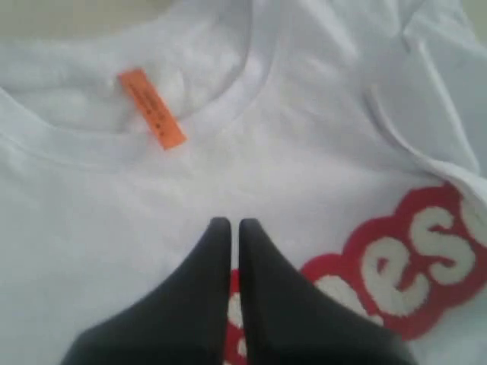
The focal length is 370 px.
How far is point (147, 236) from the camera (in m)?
0.186
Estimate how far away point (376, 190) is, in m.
0.223
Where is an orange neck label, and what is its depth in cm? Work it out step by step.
Position in the image: (153, 109)
Edge pixels: (126, 69), (177, 146)
Size in the image = √((177 − 126)² + (146 − 69)²) = 92 px
Physical size ≈ 5.1 cm
Distance from the camera = focal length × physical size ÷ size in the image = 370 × 5.1 ÷ 92 = 20.5 cm
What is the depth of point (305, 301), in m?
0.068
